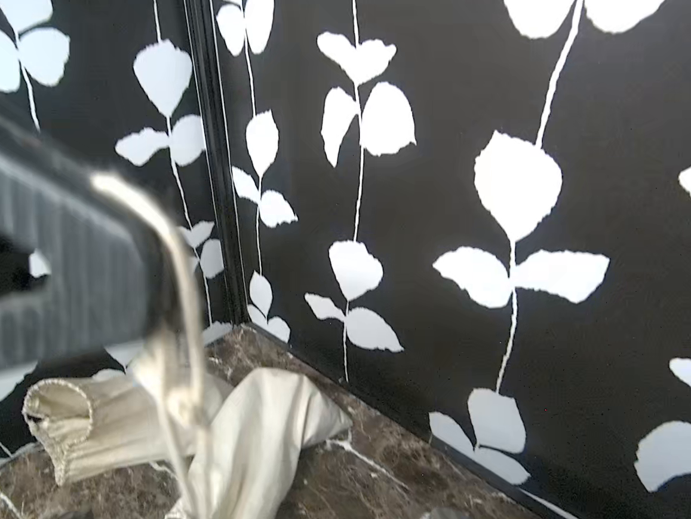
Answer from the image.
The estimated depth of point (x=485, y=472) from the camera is 0.603m.
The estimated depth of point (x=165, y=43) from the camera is 0.634m.
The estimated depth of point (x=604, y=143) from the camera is 0.418m.
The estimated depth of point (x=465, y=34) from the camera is 0.453m.
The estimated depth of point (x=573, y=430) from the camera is 0.520m.
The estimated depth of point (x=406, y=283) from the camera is 0.597m.
